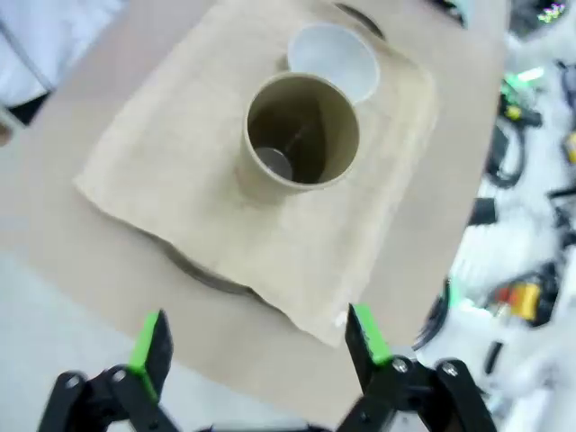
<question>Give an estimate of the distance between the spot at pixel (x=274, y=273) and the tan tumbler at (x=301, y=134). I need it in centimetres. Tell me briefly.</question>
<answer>Approximately 15.9 cm.</answer>
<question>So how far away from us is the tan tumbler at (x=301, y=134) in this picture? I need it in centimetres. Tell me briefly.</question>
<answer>Close to 31.9 cm.</answer>
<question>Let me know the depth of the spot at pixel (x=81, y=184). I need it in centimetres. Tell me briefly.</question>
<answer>I'd say 33.4 cm.</answer>
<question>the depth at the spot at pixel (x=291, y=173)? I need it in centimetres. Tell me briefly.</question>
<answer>38.5 cm, roughly.</answer>
